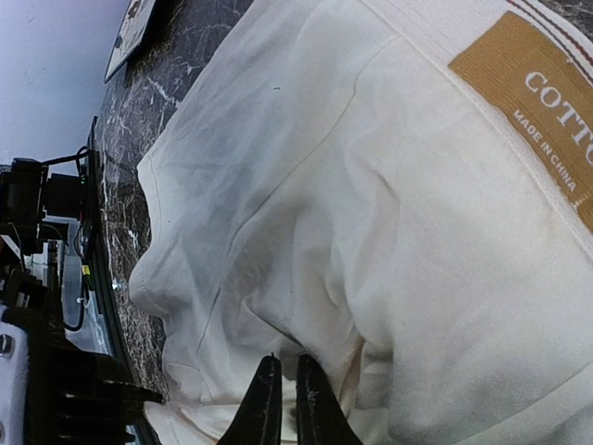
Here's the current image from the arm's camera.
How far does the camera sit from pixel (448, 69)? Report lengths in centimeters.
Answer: roughly 7.0 centimetres
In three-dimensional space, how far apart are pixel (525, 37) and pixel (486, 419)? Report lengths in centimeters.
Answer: roughly 9.3 centimetres
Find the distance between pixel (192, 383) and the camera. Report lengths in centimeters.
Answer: roughly 13.6 centimetres
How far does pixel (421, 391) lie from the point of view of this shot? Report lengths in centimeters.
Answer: roughly 6.6 centimetres
